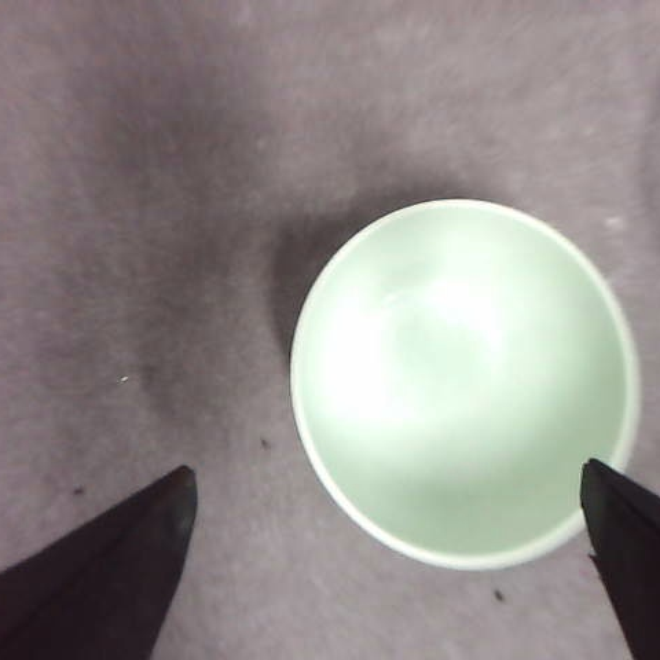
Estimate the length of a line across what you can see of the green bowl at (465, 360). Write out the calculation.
Physical span ≈ 13.8 cm
Opposite edges: (363, 527), (563, 237)
Apparent span = sqrt((563 - 363)^2 + (527 - 237)^2) = 352 px
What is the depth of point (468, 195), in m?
0.31
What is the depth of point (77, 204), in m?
0.27
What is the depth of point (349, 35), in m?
0.30
